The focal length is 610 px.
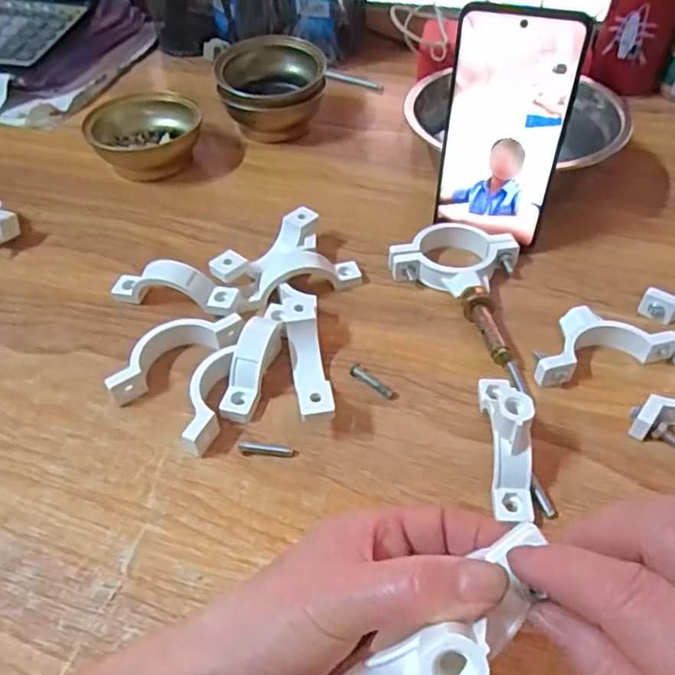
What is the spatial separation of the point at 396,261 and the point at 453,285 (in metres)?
0.04

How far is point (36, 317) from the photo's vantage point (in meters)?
0.41

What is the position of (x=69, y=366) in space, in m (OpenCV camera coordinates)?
(-0.169, 0.018, 0.387)

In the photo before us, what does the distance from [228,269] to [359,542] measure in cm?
23.4

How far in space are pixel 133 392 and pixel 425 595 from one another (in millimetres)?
238

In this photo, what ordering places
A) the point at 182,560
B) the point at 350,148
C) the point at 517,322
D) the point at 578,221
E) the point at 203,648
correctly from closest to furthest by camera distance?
the point at 203,648
the point at 182,560
the point at 517,322
the point at 578,221
the point at 350,148

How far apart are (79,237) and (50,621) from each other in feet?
0.97

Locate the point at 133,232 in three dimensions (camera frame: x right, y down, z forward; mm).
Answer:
(-160, -83, 481)

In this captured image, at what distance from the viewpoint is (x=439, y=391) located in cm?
36.7

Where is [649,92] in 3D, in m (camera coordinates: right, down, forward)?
(0.314, -0.247, 0.617)

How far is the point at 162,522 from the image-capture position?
1.026 feet

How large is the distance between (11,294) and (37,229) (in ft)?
0.24

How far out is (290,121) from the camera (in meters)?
0.56

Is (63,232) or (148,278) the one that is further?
(63,232)

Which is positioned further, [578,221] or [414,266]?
[578,221]

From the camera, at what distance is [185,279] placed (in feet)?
1.30

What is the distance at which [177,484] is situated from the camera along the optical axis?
0.33 meters

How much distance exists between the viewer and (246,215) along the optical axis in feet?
1.62

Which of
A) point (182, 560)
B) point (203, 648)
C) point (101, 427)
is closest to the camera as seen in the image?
point (203, 648)

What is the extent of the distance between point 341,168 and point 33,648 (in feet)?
1.37

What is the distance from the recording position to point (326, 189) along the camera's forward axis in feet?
1.70

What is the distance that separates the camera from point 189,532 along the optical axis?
1.012 feet

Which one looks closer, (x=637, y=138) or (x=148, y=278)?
(x=148, y=278)
